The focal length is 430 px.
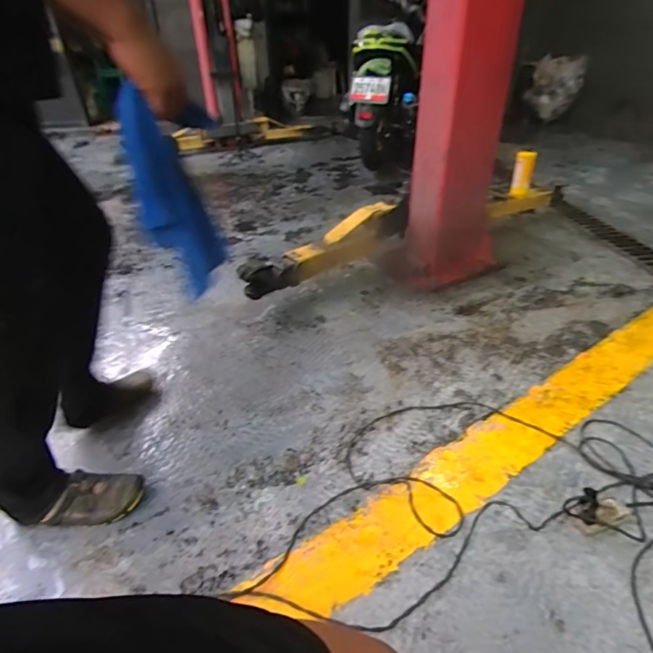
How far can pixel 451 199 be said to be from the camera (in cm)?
183.3

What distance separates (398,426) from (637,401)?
74.8 cm

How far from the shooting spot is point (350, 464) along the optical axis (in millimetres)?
1114

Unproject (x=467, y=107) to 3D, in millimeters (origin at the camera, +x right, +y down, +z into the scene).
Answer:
(528, -817, 1601)

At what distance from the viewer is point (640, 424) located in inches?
48.54

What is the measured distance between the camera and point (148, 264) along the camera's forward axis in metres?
2.100

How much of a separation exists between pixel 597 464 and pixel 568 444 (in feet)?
0.257

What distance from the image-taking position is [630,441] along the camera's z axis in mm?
1168

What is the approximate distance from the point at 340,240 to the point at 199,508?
4.065ft

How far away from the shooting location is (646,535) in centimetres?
94.9

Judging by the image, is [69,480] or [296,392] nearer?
[69,480]

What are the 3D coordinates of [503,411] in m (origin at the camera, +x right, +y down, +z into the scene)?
(0.522, 0.251, 1.264)

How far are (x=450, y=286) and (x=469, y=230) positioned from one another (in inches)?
11.34

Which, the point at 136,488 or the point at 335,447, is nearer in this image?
the point at 136,488

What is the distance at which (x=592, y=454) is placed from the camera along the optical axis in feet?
3.704

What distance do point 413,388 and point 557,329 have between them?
0.685 meters

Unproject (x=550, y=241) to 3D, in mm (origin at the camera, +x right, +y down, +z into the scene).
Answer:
(1207, -459, 2311)

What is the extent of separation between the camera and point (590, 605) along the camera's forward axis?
0.844 metres

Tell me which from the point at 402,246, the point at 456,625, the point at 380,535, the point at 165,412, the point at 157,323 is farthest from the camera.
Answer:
the point at 402,246

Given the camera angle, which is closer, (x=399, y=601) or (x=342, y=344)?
(x=399, y=601)

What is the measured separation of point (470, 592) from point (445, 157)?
1467 millimetres

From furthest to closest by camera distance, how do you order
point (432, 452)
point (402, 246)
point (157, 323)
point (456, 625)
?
point (402, 246) > point (157, 323) > point (432, 452) > point (456, 625)

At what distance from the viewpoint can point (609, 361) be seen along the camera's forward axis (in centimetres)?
147.2
